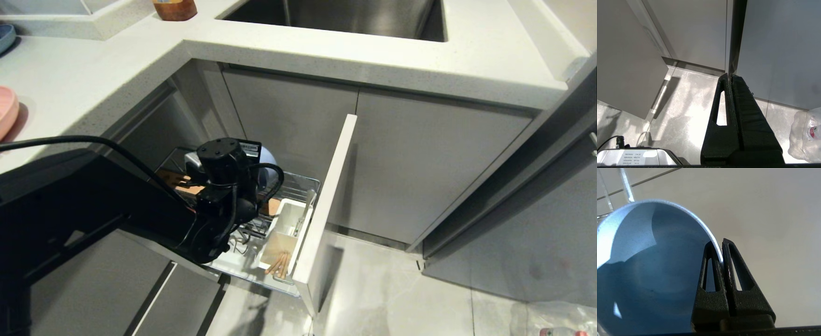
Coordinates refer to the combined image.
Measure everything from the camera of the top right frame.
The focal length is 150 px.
Along the camera's viewing axis, the floor at pixel column 685, row 112 is 83.7 cm out.
The segment joining point column 717, row 57 and the floor at pixel column 685, row 112 has a length of 34.8 cm.
From the viewpoint of this photo, point column 656, row 135 is 80.3 cm away.
Relative to the camera, point column 697, row 28 sits at a depth of 59.5 cm.
The depth of point column 793, row 125 is 76.2 cm.
Between point column 667, row 108 and point column 788, row 94, the one closer to the camera is point column 788, row 94.
